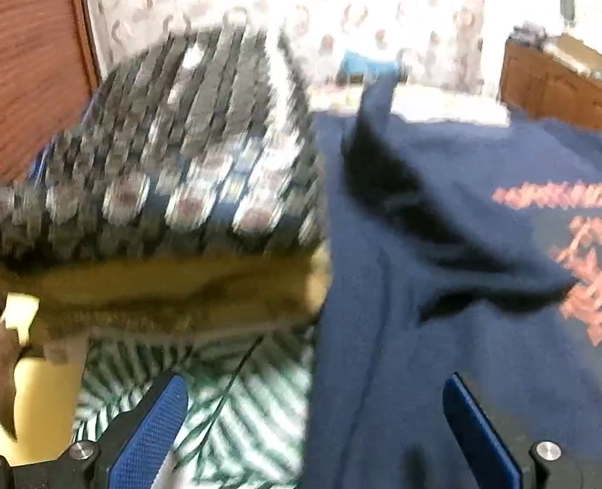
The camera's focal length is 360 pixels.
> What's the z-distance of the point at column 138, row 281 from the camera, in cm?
13.6 cm
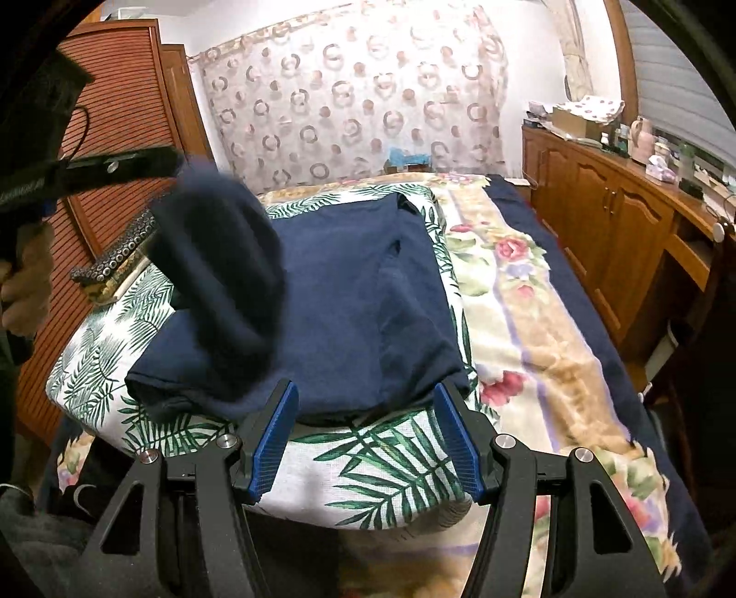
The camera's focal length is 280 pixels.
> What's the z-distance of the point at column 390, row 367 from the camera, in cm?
16.2 cm
